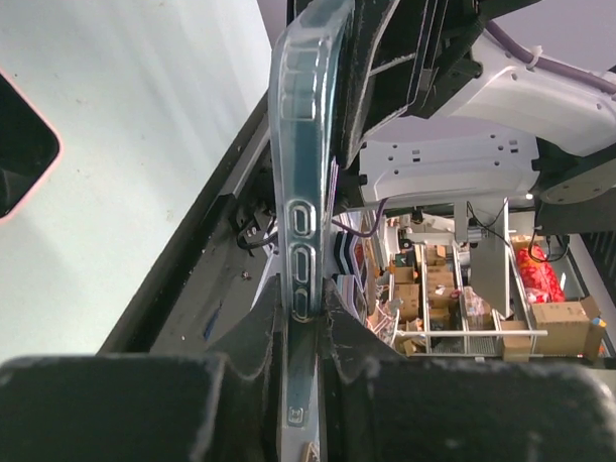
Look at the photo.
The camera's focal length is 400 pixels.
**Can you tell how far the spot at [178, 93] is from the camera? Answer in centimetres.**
39.7 cm

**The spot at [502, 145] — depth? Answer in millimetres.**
435 mm

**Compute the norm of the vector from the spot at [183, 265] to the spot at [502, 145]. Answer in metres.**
0.363 m

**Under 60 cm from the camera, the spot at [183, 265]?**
yes

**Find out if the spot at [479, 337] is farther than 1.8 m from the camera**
yes

